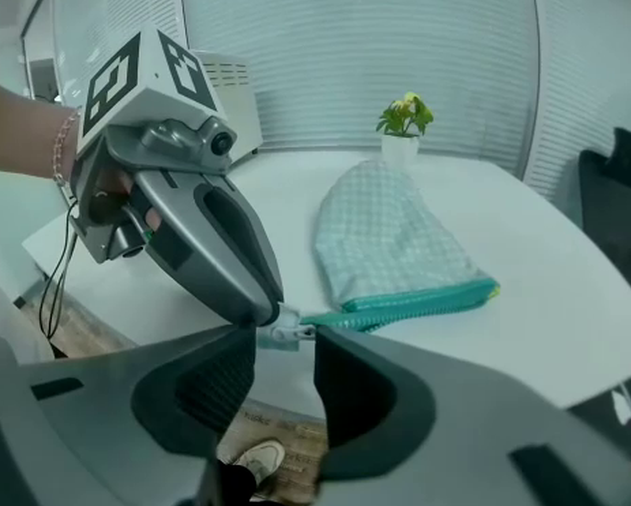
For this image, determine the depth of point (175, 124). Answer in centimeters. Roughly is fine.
10

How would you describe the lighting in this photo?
Bright and even, with a cool tint

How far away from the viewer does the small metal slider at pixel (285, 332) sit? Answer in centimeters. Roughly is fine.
12

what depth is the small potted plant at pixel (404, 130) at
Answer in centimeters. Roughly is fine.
38

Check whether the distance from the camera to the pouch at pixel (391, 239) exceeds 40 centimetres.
No

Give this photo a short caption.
Hand-held gripper at a zip pouch

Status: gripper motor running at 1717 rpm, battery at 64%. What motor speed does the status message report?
1717 rpm

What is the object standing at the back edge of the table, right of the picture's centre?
It is a small potted plant with green leaves and a yellow bloom.

